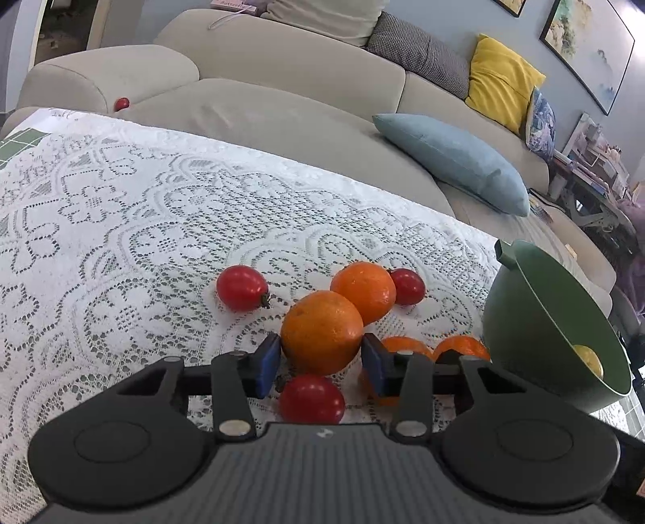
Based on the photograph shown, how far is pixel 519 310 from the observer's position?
0.188m

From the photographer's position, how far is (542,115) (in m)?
1.052

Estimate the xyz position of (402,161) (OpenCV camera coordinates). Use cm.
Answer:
(17.6, -24.4, 63.4)

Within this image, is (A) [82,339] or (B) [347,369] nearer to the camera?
(A) [82,339]

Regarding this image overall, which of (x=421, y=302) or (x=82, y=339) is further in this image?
(x=421, y=302)

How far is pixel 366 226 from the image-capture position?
0.335m

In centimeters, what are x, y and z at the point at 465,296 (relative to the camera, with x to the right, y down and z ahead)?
(15.4, 3.0, 30.4)

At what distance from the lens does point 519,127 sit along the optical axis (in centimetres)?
114.3

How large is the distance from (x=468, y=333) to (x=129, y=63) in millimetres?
872

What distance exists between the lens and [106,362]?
0.122 m

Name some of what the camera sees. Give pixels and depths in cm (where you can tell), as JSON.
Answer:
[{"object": "colander", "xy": [524, 306], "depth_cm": 18.4}, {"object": "orange", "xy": [323, 332], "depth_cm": 13.5}, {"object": "light blue cushion", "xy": [455, 161], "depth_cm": 63.5}, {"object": "beige sofa", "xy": [282, 121], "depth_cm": 53.5}, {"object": "lace tablecloth", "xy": [121, 242]}]

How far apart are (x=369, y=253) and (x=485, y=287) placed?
0.547ft

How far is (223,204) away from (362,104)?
0.946 metres

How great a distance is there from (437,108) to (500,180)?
0.630 meters

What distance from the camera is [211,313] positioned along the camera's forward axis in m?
0.175

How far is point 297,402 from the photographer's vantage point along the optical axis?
0.426 ft

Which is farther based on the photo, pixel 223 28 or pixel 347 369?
pixel 223 28

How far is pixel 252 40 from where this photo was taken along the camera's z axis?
2.742ft
